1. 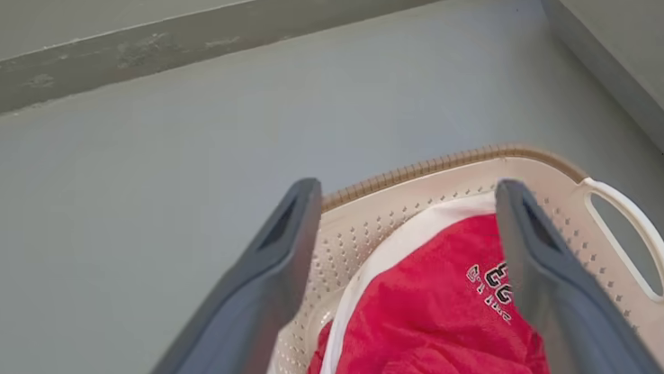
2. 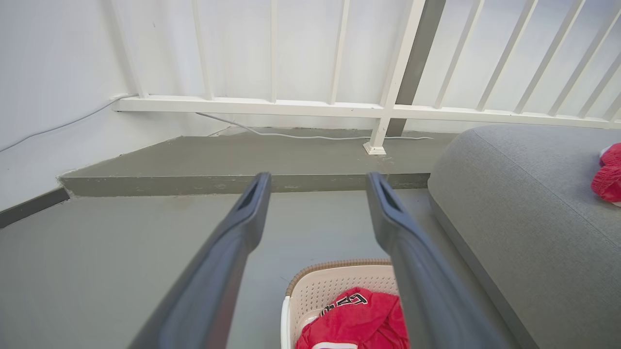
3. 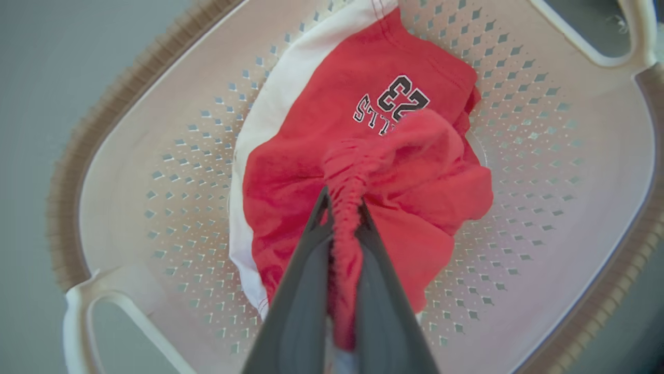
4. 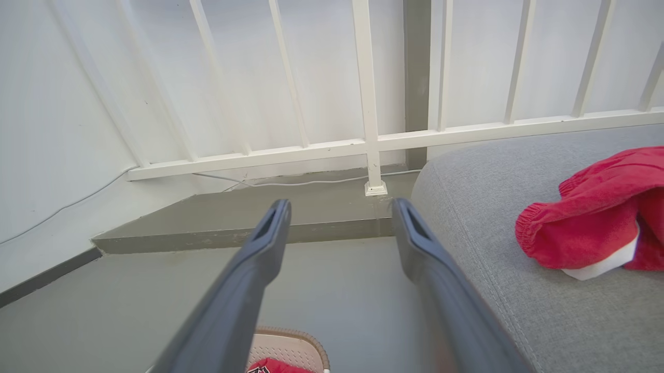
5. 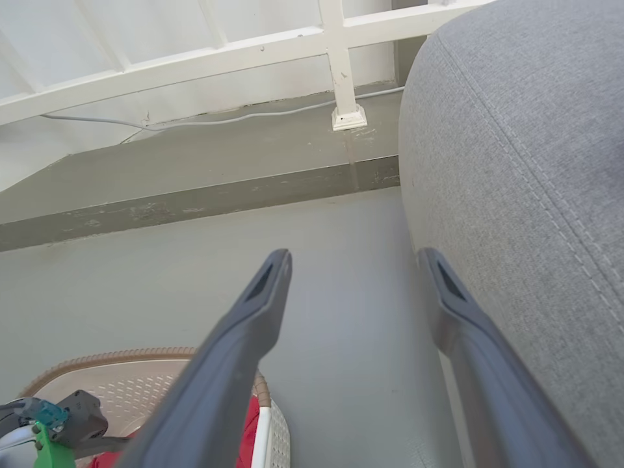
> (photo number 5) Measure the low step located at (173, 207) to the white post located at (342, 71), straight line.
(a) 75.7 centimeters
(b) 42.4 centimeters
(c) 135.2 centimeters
(b) 42.4 centimeters
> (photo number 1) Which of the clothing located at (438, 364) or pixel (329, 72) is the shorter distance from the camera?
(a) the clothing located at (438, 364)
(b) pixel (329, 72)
(a) the clothing located at (438, 364)
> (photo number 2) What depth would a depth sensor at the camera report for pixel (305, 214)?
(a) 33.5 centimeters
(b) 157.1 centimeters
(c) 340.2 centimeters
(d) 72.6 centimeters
(d) 72.6 centimeters
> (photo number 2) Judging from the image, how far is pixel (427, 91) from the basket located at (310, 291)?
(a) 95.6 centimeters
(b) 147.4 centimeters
(a) 95.6 centimeters
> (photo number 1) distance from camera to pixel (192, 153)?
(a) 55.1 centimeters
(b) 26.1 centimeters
(a) 55.1 centimeters
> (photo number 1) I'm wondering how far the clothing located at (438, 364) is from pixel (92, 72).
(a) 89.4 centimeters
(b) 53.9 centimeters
(b) 53.9 centimeters
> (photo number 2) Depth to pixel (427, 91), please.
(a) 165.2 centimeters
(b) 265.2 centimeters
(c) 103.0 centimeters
(c) 103.0 centimeters
